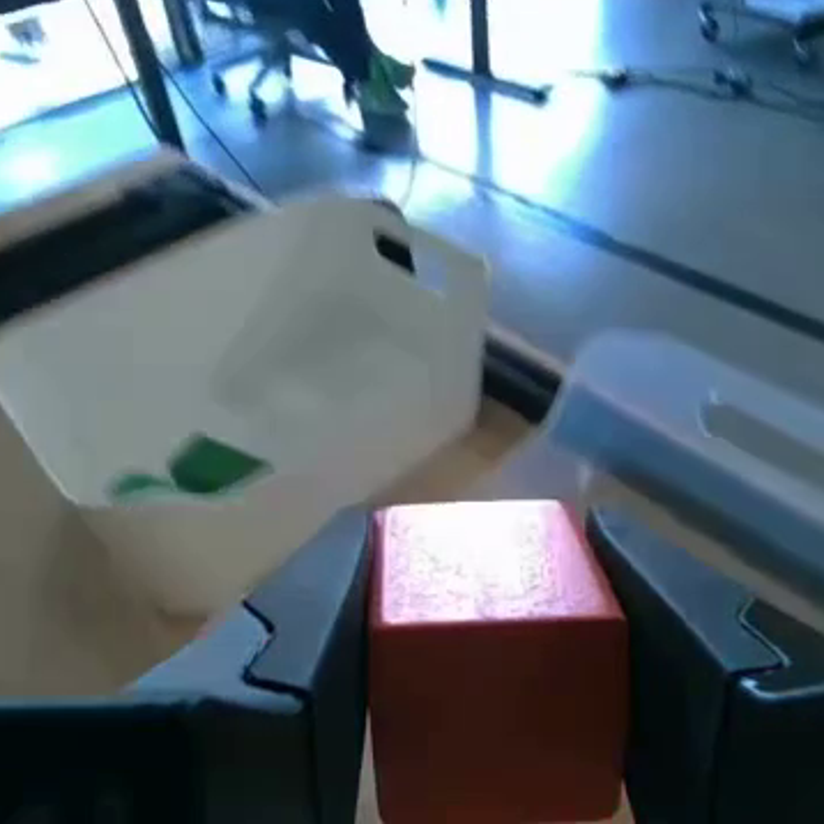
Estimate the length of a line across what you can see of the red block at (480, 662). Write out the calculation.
Actual size: about 2.8 cm
Opposite edges: (371, 662), (627, 662)
Size in the image = 627 - 371 = 256 px
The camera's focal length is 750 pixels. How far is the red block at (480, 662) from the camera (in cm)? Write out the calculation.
Distance from the camera = focal length * actual size / size in the image = 750 * 2.8 / 256 = 8.2 cm
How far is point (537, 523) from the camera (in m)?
0.10
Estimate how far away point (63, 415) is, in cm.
35.8
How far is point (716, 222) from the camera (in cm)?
208.6
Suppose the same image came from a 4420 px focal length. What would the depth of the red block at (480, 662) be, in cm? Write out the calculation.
Distance from the camera = focal length * actual size / size in the image = 4420 * 2.8 / 256 = 48.3 cm
